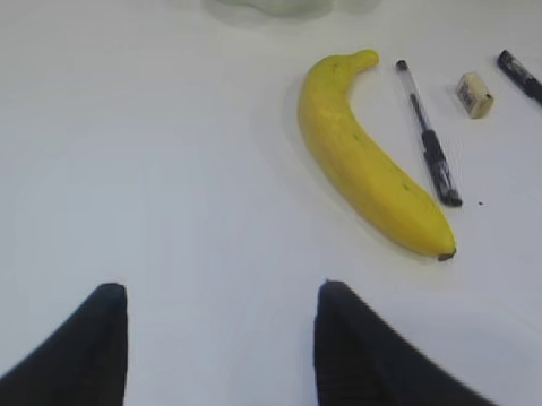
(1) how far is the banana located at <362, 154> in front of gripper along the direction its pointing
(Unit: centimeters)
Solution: 26.4 centimeters.
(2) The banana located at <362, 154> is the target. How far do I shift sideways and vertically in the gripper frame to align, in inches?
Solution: The gripper should go 4.0 inches to the right and 2.0 inches down.
